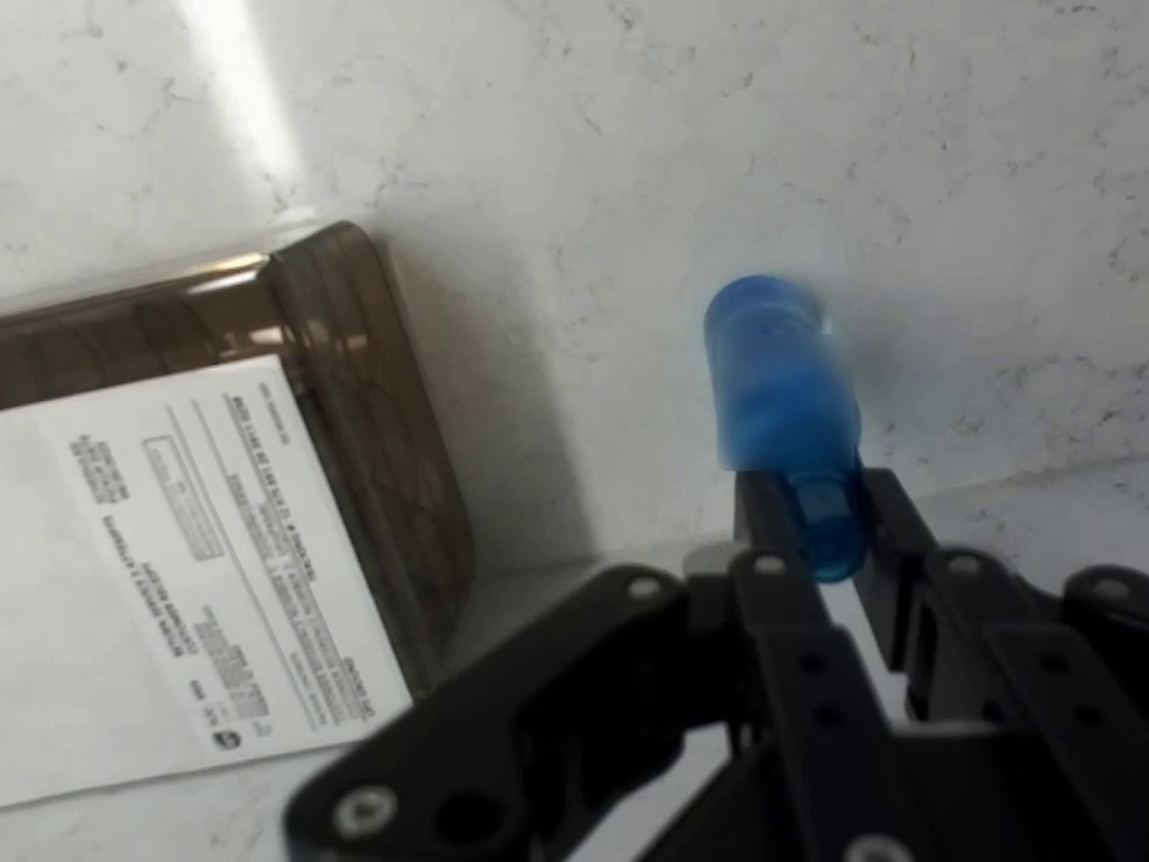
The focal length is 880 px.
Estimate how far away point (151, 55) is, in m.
0.242
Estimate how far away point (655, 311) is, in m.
0.275
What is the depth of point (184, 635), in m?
0.231
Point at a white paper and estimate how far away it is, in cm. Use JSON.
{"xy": [134, 636], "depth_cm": 23.1}
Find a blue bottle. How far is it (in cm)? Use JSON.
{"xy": [788, 411], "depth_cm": 17.7}
